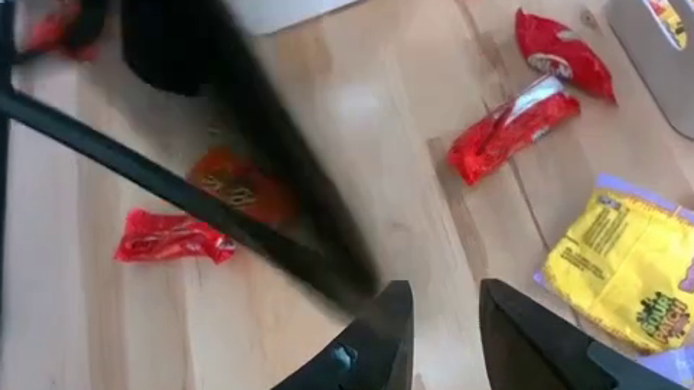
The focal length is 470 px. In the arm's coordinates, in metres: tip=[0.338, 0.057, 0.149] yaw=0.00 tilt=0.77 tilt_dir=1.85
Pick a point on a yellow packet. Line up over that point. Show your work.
Yellow packet: at (645, 262)
Spot straight below the gripper: (509, 363)
Gap right in the picture ≈ 0.072 m
Gap up in the picture ≈ 0.046 m
Picture right, in the arm's axes = (cos(yaw), sin(yaw)) = (cos(0.00), sin(0.00)) = (1.000, 0.000)
Picture up, in the arm's axes = (-sin(yaw), cos(yaw)) = (0.000, 1.000)
Move = gap right × picture right + gap up × picture up = 0.072 × (1.000, 0.000) + 0.046 × (0.000, 1.000) = (0.072, 0.046) m
Goal = tip + move = (0.338, 0.057) + (0.072, 0.046) = (0.410, 0.103) m
Length of the move = √(0.072² + 0.046²) = 0.085 m
Lined up before moving (within 0.02 m)? 0.085 ≥ 0.02, so no
